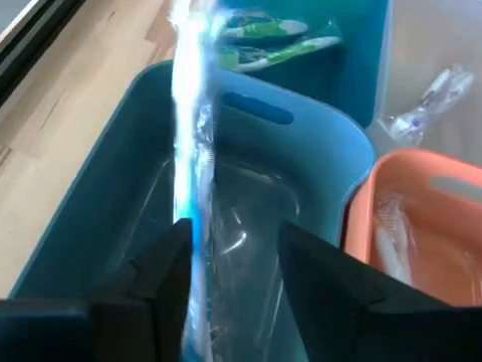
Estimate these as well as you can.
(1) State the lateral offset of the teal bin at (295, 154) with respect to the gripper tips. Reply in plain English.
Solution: 5.1 cm right to line up with the teal bin at (295, 154).
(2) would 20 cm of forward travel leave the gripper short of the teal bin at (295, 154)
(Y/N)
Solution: N
